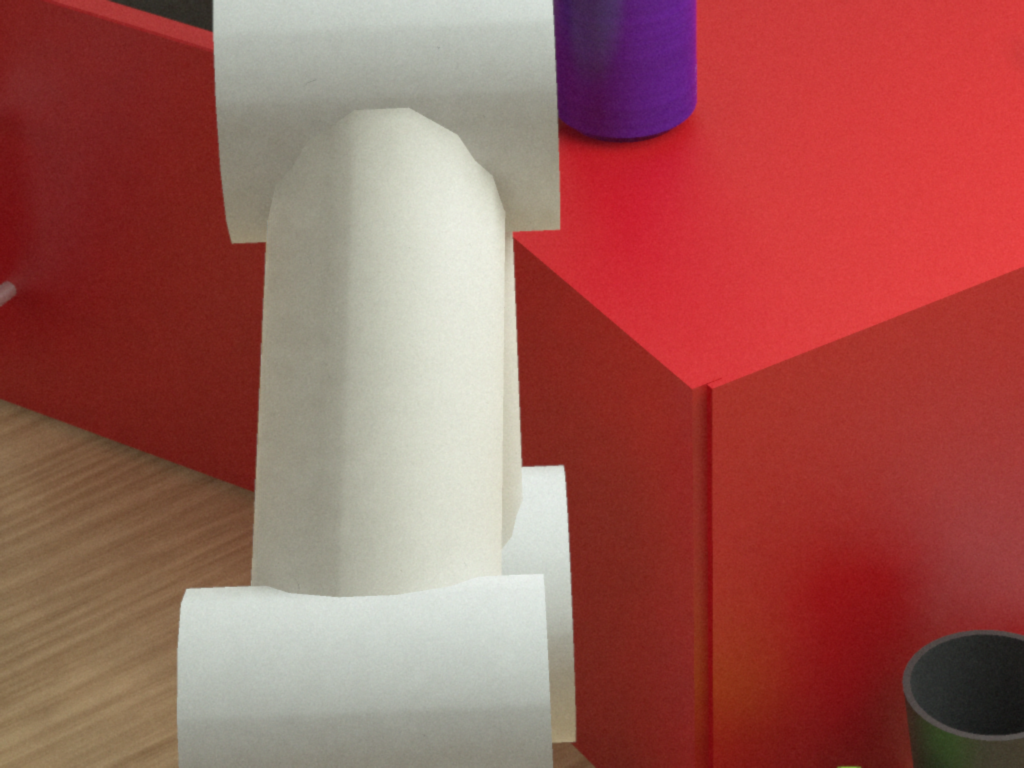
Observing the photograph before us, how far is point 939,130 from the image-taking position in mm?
1588

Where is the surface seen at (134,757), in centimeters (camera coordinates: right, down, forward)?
(-16.3, 16.1, 164.9)

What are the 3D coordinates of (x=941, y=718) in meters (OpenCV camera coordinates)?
(0.177, 0.138, 1.576)

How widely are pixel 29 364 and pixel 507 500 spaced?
1.612 ft

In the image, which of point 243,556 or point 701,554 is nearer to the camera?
point 701,554

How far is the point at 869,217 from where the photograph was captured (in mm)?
1535

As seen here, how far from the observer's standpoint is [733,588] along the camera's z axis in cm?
150.2

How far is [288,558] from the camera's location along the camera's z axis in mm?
1214

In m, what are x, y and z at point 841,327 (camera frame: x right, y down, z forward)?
(0.127, -0.022, 1.471)

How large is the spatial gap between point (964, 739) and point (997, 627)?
0.102 m

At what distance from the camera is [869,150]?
62.07 inches

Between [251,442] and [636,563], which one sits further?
[251,442]

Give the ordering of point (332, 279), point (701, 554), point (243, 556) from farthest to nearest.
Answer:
point (243, 556) → point (701, 554) → point (332, 279)

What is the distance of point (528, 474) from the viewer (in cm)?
145.4

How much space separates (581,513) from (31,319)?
1.238 feet

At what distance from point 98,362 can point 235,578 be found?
0.448 feet

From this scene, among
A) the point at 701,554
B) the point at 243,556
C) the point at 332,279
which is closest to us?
the point at 332,279

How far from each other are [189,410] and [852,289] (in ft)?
1.369

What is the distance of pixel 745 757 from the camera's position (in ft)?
5.106

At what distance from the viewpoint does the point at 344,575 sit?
1.202 meters

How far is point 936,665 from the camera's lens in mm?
1563

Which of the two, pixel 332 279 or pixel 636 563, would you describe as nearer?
pixel 332 279

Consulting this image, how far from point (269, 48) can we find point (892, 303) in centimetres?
31.7
